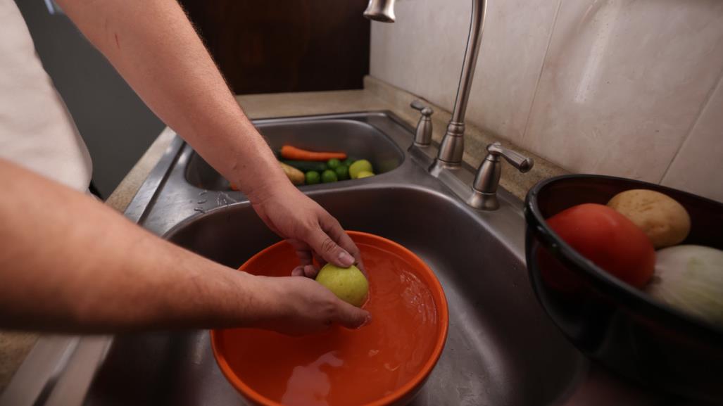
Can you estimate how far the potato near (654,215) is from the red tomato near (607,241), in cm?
about 6.1 centimeters
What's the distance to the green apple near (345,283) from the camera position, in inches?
about 16.9 inches
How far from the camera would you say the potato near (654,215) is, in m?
about 0.308 meters
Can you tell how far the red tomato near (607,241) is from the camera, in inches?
about 11.3 inches
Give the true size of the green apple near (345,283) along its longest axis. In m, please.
about 0.063 meters
